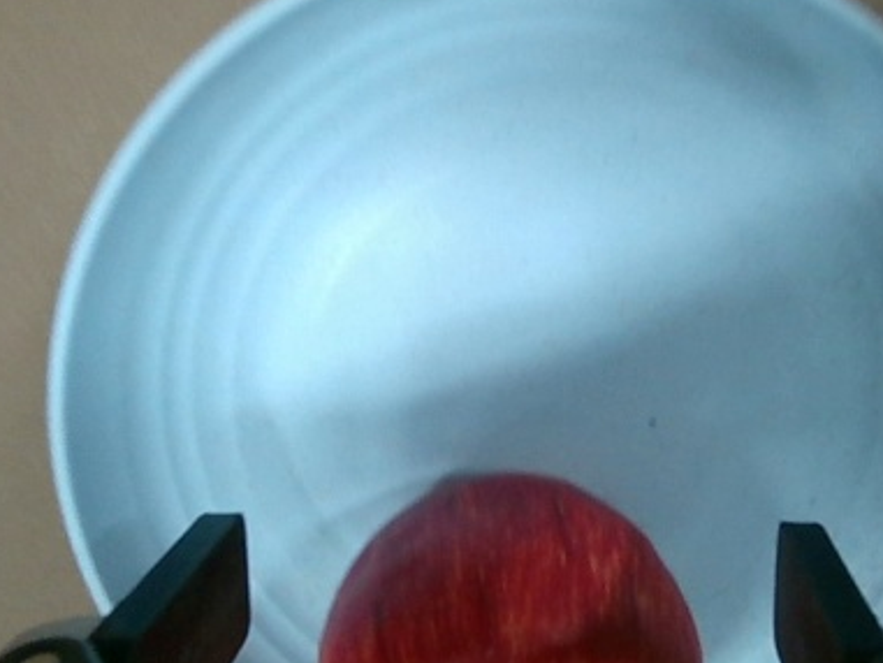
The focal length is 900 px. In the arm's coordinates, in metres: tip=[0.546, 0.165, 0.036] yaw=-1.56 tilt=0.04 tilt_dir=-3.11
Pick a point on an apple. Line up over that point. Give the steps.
Apple: at (511, 620)
Where the gripper would land: (514, 574)
Error right in the image ≈ 0.000 m
Error up in the image ≈ 0.000 m
Image right, in the arm's axes = (cos(yaw), sin(yaw)) = (cos(-1.56), sin(-1.56)) = (0.011, -1.000)
Image up, in the arm's axes = (-sin(yaw), cos(yaw)) = (1.000, 0.011)
Move = error right × image right + error up × image up = 0.000 × (0.011, -1.000) + 0.000 × (1.000, 0.011) = (0.000, 0.000) m
Target = tip + move = (0.546, 0.165) + (0.000, 0.000) = (0.546, 0.165) m
Length of the move = √(0.000² + 0.000²) = 0.000 m
Lined up before moving (within 0.02 m)? 0.000 < 0.02, so yes
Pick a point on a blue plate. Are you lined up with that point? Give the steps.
Blue plate: at (566, 202)
Where the gripper would land: (514, 574)
Error right in the image ≈ 0.011 m
Error up in the image ≈ 0.065 m
Image right, in the arm's axes = (cos(yaw), sin(yaw)) = (cos(-1.56), sin(-1.56)) = (0.011, -1.000)
Image up, in the arm's axes = (-sin(yaw), cos(yaw)) = (1.000, 0.011)
Move = error right × image right + error up × image up = 0.011 × (0.011, -1.000) + 0.065 × (1.000, 0.011) = (0.065, -0.010) m
Target = tip + move = (0.546, 0.165) + (0.065, -0.010) = (0.611, 0.155) m
Length of the move = √(0.065² + (-0.010)²) = 0.066 m
Lined up (within 0.02 m)? 0.066 ≥ 0.02, so no
